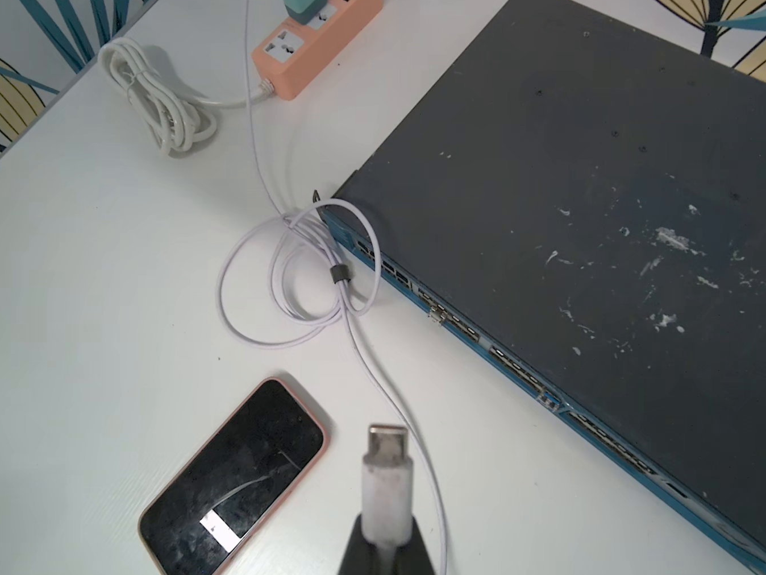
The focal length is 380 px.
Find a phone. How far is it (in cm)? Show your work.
Position in the image: (239, 477)
Opposite edges: (193, 458), (264, 518)
Apparent span = sqrt((264 - 193)^2 + (518 - 458)^2) = 93 px
True span: about 7.3 cm
Depth = focal length * true span / apparent span = 380 * 7.3 / 93 = 29.8 cm
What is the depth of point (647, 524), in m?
0.258
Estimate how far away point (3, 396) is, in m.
0.349
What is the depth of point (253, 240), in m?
0.366
